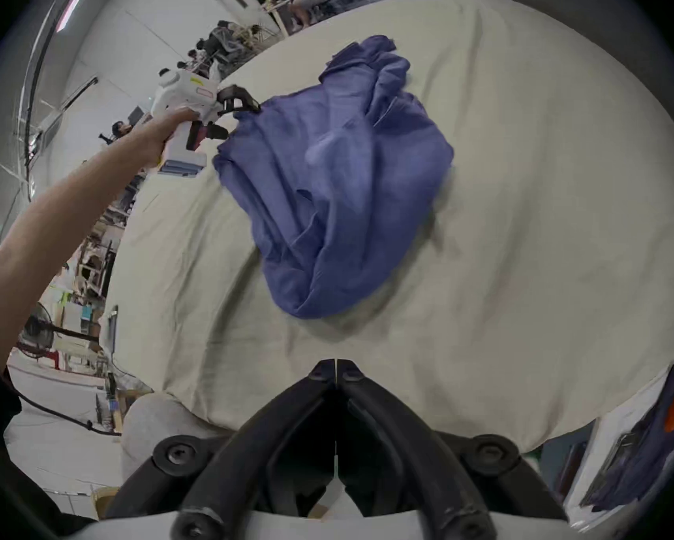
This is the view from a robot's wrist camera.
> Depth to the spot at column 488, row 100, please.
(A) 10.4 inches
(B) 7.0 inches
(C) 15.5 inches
B
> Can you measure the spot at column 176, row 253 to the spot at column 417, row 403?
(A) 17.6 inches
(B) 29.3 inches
A
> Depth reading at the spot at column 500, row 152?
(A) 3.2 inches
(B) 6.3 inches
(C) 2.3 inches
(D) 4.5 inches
B
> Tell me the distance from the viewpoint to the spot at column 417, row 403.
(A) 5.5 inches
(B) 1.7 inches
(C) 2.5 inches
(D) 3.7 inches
A
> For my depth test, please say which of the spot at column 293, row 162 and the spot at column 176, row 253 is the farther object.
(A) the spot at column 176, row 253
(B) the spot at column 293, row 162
A
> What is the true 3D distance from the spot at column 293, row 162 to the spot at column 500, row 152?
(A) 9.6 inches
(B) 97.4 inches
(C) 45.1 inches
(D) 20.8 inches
A
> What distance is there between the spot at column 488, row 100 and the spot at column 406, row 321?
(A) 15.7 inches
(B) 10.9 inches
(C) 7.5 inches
B
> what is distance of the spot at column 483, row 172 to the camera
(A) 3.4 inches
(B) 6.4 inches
B
